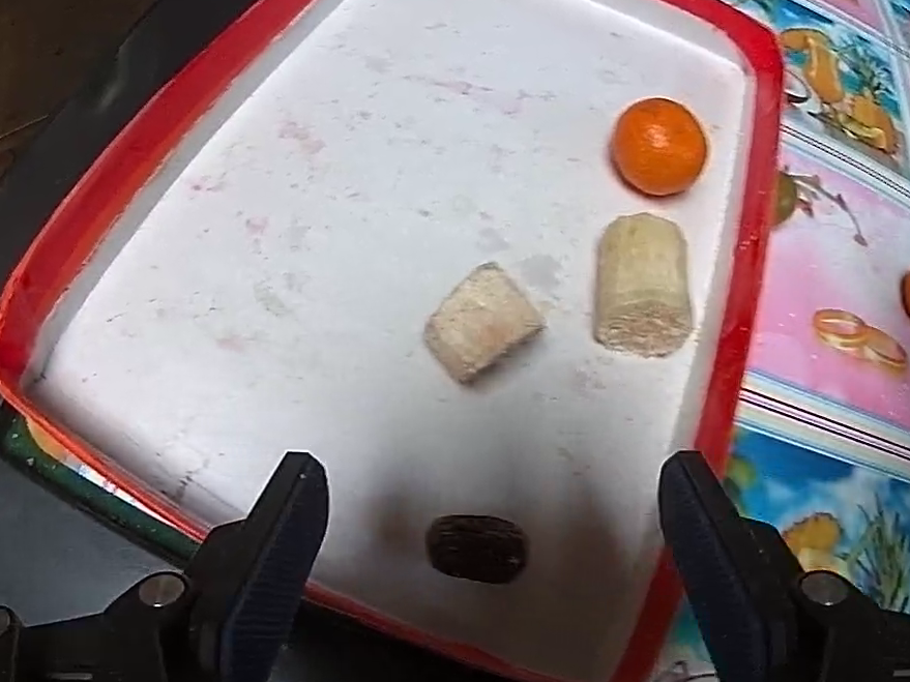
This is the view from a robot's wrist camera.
Input: How far back from the lens is the tangerine (cm)? Round it.
Output: 22 cm
Input: will need to grip the tangerine, how wide is it
Use cm. Round it.
Output: 4 cm
Input: Camera-to-dark date range (cm)? Round it.
Output: 16 cm
Input: Work out how far the red-rimmed white tray is from the camera's viewpoint. Use cm. Round it.
Output: 22 cm
Input: Could you work out the distance between the tangerine seen at [656, 144] and the red-rimmed white tray seen at [763, 199] (cm)? Round it.
Output: 5 cm
